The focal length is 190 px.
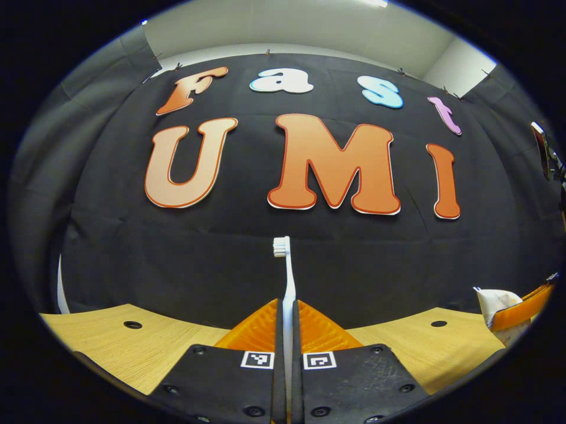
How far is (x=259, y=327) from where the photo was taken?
0.300 feet

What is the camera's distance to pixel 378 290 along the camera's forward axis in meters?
0.46

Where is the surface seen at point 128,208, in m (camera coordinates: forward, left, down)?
(0.470, 0.514, -0.019)

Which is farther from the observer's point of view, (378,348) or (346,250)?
(346,250)

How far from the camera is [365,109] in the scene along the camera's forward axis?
1.864ft

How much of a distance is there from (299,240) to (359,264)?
0.19 m

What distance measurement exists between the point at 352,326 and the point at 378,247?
0.29m

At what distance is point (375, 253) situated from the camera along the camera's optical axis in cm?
48.3

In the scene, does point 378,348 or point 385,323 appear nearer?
point 378,348

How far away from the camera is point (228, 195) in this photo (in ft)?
1.63

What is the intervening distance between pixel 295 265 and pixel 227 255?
0.18 metres

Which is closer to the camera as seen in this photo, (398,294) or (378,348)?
(378,348)

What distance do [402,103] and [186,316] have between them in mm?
1257

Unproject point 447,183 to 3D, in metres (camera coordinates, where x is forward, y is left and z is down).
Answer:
(0.500, -0.617, -0.129)

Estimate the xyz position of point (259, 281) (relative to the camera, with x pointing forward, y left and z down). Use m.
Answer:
(0.464, 0.064, 0.207)

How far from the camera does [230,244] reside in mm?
476

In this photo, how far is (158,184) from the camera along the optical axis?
0.49 m

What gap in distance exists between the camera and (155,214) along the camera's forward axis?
0.47 meters

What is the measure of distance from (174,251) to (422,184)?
2.685ft

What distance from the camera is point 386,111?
57.6 cm

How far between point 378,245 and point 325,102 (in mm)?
582
